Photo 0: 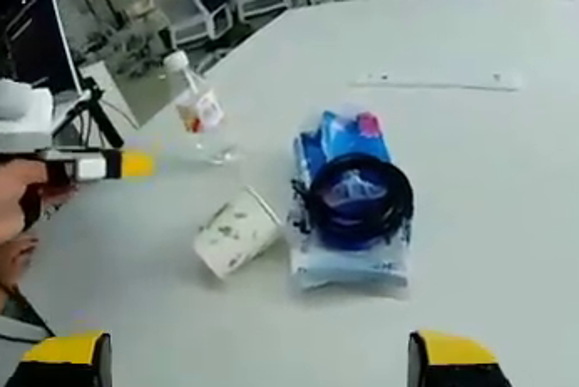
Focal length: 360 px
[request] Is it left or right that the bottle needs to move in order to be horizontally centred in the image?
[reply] Right
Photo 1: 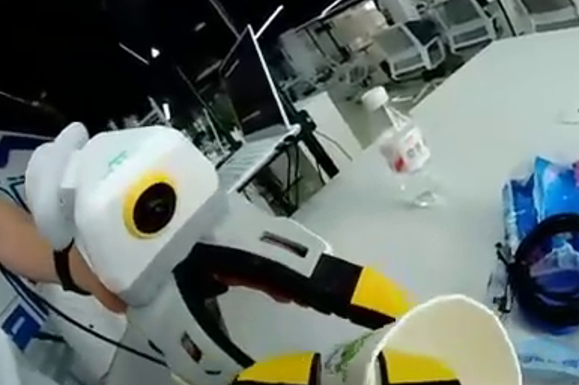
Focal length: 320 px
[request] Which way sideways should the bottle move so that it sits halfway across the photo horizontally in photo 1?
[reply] Left
